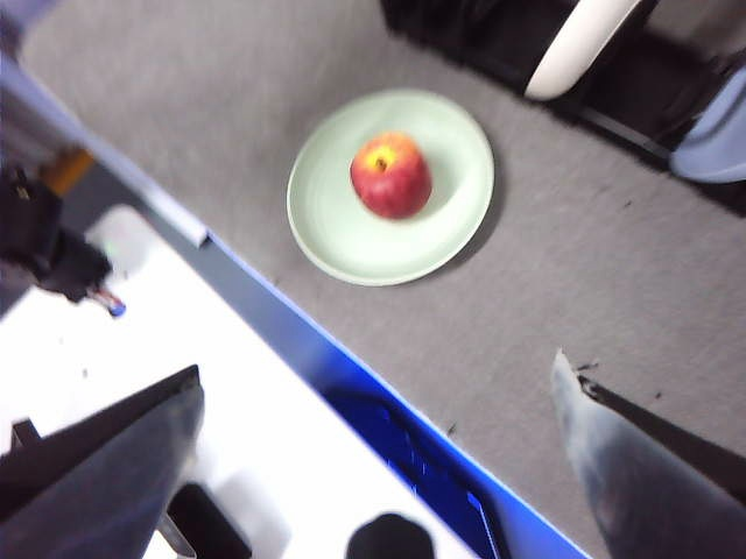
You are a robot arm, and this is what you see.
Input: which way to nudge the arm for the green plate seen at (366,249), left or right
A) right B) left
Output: B
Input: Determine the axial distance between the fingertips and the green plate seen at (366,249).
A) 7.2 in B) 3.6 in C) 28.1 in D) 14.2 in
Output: D
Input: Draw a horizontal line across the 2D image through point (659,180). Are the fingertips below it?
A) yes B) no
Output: A
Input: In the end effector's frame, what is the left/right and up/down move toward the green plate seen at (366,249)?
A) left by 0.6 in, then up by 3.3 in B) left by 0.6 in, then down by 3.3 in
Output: B
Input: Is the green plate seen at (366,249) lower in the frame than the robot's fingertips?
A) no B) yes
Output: A
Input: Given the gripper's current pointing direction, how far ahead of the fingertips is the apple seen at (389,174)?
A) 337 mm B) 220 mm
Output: A
